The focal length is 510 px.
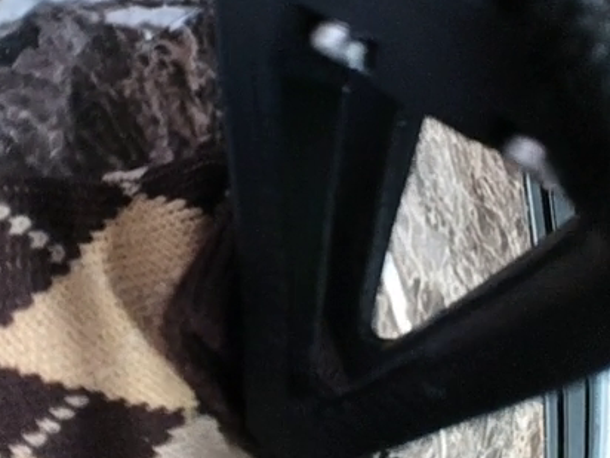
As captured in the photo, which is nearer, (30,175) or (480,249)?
(30,175)

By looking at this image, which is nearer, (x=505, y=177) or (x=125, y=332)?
(x=125, y=332)

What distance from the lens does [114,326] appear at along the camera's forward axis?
76 millimetres

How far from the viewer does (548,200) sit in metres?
0.167

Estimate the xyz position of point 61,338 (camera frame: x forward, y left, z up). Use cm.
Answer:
(7.1, 3.7, -1.7)

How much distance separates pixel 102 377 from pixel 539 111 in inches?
2.80

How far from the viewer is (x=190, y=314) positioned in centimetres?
8.3

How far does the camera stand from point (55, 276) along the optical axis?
0.070 metres

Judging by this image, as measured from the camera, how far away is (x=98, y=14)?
2.91 inches

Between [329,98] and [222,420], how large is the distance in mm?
60

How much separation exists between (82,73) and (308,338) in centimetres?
5.4

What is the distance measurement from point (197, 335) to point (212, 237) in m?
0.017

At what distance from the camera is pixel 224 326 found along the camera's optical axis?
86 millimetres

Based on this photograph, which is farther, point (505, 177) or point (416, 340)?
point (505, 177)

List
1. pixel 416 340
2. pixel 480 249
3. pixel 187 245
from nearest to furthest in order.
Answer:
1. pixel 416 340
2. pixel 187 245
3. pixel 480 249

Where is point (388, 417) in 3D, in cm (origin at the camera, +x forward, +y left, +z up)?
(6.3, -1.1, -2.5)

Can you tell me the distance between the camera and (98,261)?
75mm

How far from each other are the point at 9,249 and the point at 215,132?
0.133 ft

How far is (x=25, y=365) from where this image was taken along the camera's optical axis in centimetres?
6.7

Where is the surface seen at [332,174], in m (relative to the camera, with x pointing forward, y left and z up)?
(0.065, -0.004, 0.007)

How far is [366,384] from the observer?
0.066 m

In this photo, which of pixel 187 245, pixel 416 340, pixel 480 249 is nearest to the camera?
pixel 416 340
